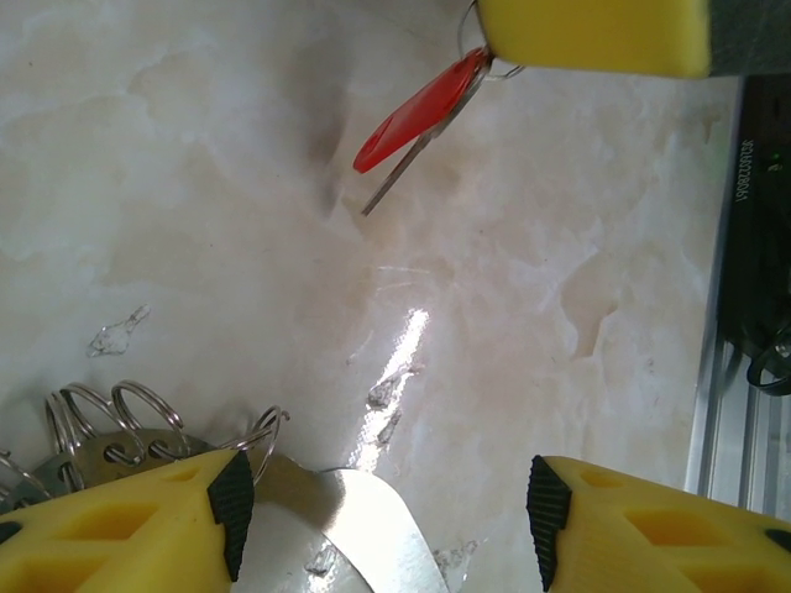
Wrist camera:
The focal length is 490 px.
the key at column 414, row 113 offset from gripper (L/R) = Right 0.5 cm
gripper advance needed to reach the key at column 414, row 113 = 5.2 cm
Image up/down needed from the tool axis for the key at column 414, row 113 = Up
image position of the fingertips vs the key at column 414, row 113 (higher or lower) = Lower
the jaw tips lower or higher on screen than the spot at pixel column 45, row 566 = Higher
